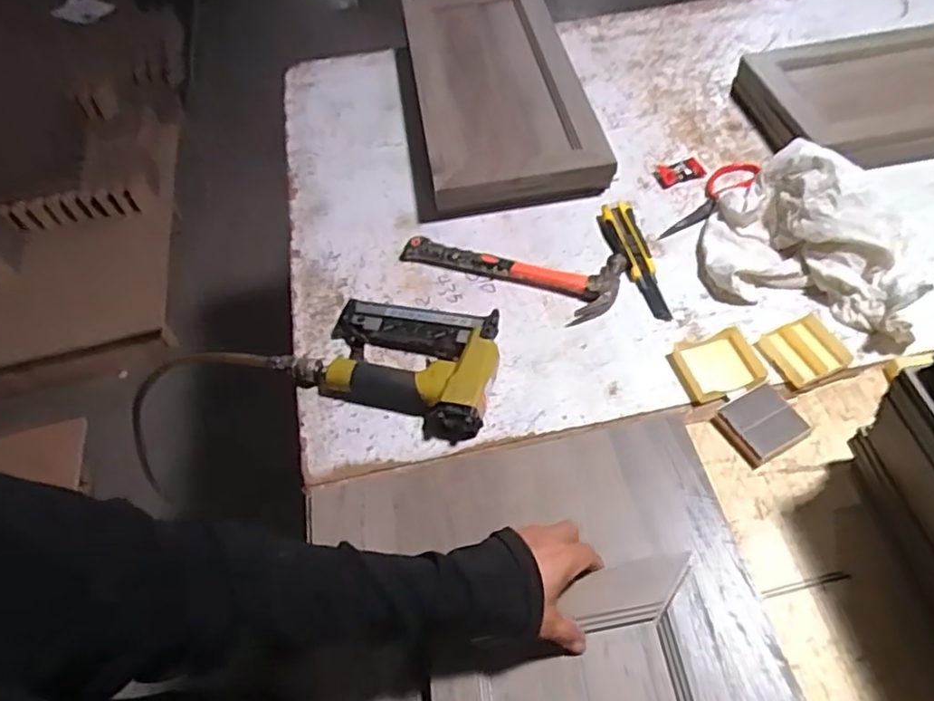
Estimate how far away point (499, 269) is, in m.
0.74
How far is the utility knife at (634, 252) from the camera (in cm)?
77.1
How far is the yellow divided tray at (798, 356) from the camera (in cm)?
68.2
